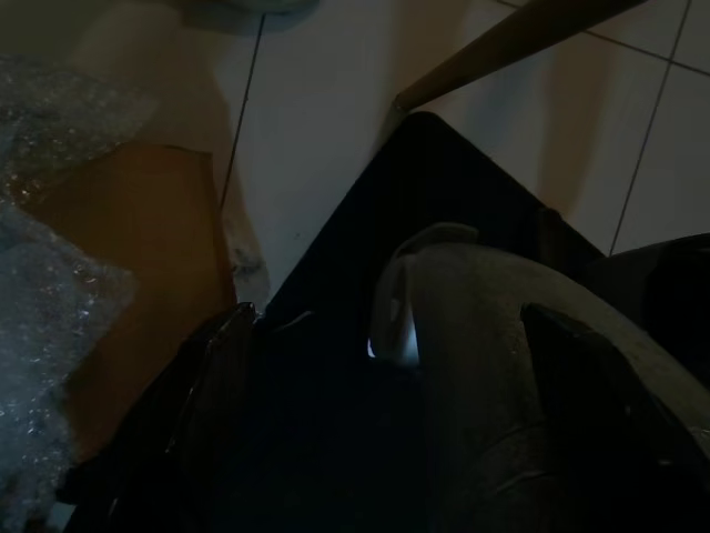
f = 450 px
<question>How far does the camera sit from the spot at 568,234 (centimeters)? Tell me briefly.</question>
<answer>Its depth is about 64.0 centimetres.</answer>
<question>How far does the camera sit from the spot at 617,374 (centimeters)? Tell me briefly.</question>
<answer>Its depth is about 7.8 centimetres.</answer>
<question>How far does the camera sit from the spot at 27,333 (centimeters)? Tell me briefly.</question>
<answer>Its depth is about 25.6 centimetres.</answer>
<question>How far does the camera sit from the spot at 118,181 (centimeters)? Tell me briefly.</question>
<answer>Its depth is about 36.5 centimetres.</answer>
